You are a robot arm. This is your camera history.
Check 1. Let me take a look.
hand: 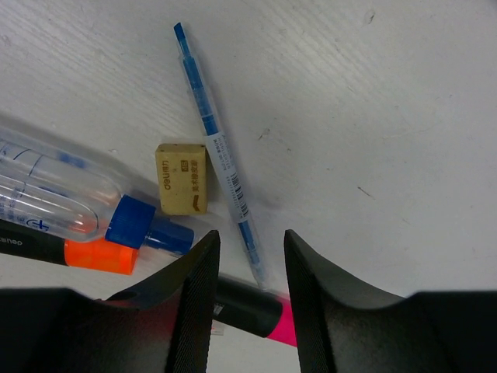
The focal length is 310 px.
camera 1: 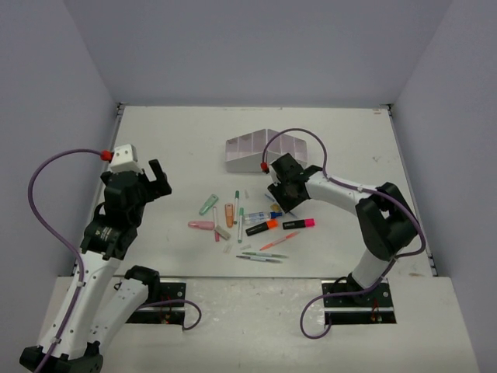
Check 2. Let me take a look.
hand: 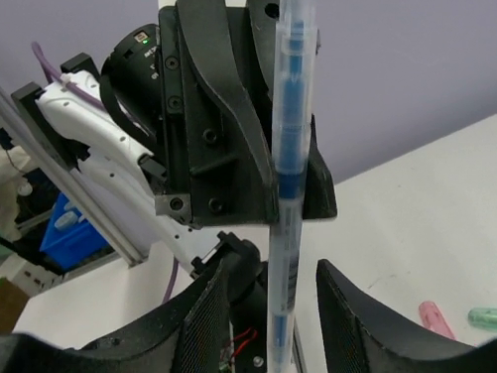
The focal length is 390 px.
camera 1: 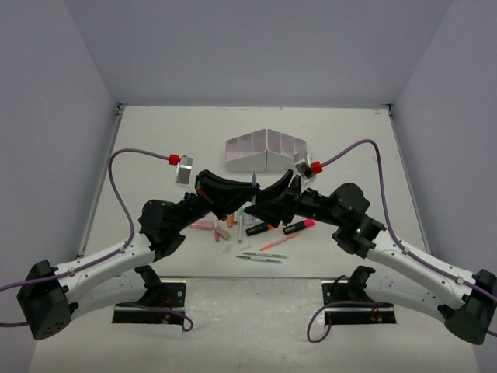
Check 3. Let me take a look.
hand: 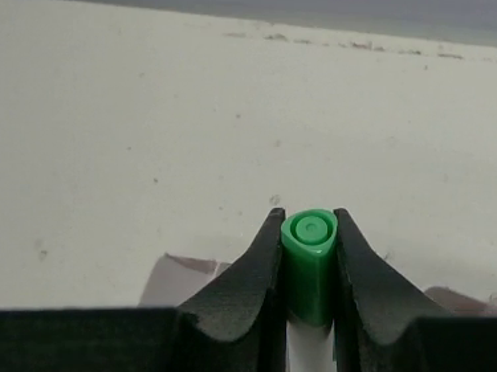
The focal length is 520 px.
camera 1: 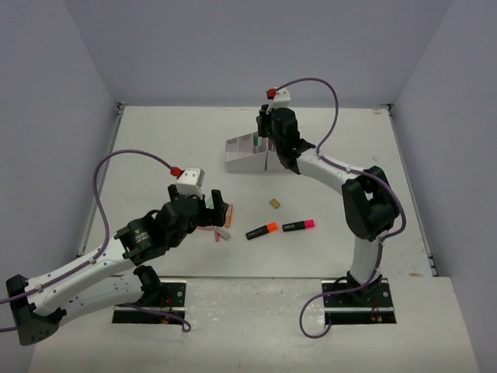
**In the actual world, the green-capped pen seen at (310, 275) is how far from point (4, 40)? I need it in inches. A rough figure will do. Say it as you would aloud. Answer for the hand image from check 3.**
twenty inches

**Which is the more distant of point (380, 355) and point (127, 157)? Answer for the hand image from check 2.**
point (127, 157)

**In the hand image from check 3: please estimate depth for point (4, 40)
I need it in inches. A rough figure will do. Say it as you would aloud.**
twenty-one inches

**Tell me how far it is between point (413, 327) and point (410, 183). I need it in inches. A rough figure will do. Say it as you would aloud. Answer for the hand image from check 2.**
twenty-four inches

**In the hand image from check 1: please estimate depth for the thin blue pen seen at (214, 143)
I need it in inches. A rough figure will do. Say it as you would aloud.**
five inches

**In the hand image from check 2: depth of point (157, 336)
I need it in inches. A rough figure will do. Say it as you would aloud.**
three inches

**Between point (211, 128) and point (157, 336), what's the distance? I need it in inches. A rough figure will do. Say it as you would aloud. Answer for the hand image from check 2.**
four inches

